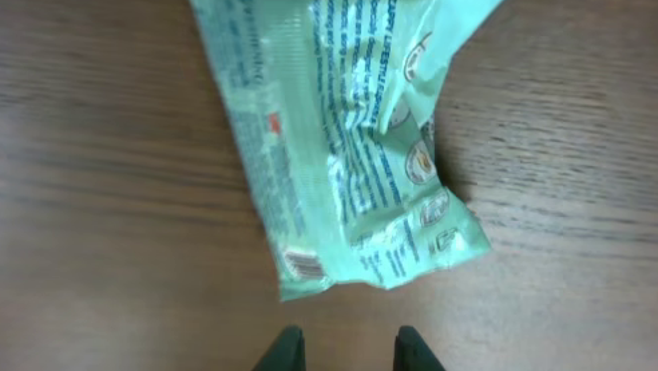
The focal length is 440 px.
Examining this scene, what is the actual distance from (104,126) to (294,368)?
113mm

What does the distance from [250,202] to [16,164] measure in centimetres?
8.6

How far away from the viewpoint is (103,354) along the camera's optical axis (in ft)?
0.805

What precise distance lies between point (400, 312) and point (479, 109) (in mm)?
112

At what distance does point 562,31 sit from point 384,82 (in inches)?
2.18

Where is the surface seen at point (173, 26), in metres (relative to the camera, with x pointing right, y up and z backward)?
(-0.045, 0.046, -0.128)

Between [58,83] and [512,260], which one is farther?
[512,260]

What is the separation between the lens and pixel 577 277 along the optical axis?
0.619 ft

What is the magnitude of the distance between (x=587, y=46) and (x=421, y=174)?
61 mm

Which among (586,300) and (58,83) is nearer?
(58,83)

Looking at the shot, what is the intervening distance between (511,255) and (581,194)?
0.125 ft

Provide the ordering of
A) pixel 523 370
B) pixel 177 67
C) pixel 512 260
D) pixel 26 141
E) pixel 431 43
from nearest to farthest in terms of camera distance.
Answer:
pixel 431 43, pixel 177 67, pixel 26 141, pixel 512 260, pixel 523 370

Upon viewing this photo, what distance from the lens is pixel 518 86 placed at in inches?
5.26

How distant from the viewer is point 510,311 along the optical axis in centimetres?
20.5

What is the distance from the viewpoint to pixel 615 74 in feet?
0.425

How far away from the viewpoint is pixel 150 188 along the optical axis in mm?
167

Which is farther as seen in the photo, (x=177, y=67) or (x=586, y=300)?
(x=586, y=300)

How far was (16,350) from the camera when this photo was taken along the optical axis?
246 millimetres

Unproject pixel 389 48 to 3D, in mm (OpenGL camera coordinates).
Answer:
(16, 35, -110)

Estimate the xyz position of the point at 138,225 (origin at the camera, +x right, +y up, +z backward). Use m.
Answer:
(-0.078, -0.016, -0.180)

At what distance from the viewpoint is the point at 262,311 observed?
0.213 meters

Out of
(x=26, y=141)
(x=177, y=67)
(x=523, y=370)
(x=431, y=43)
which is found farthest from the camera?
(x=523, y=370)

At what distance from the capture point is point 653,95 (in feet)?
0.437
